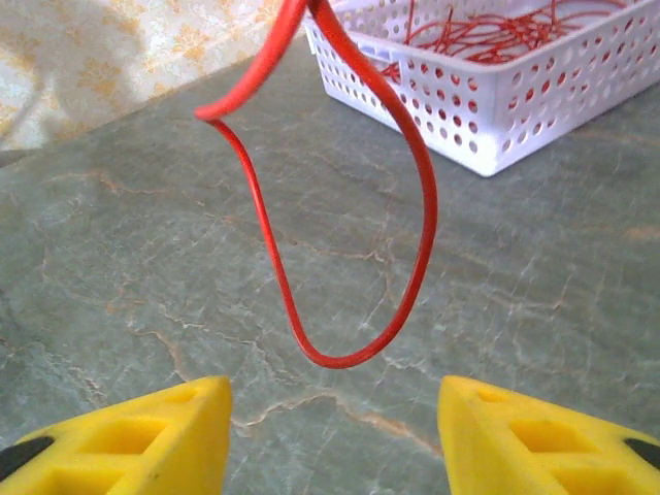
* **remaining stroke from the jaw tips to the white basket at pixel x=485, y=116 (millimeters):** 193
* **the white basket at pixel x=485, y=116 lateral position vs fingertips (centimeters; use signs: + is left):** -9
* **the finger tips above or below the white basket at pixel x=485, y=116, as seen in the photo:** below
